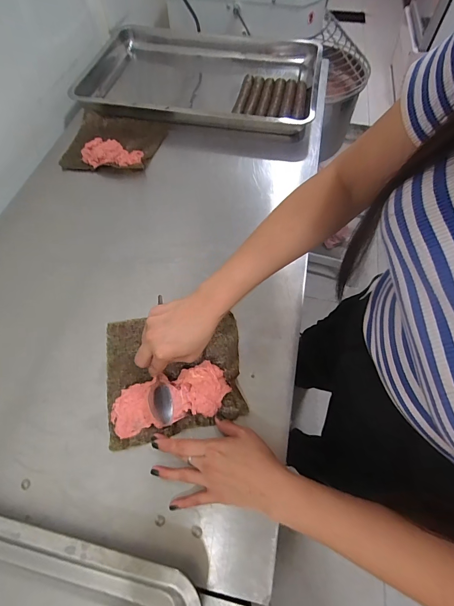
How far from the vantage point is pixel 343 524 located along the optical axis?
0.989 feet

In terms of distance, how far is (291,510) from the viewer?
32.1cm

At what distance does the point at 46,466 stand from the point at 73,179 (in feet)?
1.822

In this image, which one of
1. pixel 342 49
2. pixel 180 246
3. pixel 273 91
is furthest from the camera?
pixel 342 49

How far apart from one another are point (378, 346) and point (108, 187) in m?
0.609

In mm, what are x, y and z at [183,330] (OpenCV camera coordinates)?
(-50, 32, 370)

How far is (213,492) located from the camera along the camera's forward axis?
1.238 ft

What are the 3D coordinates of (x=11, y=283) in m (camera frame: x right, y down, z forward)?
(-0.389, -0.036, 0.574)

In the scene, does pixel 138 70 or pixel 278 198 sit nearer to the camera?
pixel 278 198

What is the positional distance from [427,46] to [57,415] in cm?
232.9

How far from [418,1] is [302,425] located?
2.516 metres

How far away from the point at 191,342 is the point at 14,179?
2.011 ft

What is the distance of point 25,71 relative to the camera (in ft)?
2.435

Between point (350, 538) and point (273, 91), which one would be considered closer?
point (350, 538)

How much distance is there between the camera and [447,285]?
18.3 centimetres

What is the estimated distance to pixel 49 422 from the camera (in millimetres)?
446

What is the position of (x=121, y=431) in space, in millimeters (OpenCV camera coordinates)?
(-141, 172, 429)

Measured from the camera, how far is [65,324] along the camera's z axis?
522 mm

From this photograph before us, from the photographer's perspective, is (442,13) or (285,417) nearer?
(285,417)

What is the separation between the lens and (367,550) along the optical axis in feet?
0.946

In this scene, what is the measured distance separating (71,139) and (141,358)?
649mm

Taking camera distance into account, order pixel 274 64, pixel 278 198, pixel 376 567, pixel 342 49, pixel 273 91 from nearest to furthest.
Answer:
pixel 376 567 → pixel 278 198 → pixel 273 91 → pixel 274 64 → pixel 342 49

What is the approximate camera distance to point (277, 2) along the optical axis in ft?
3.197
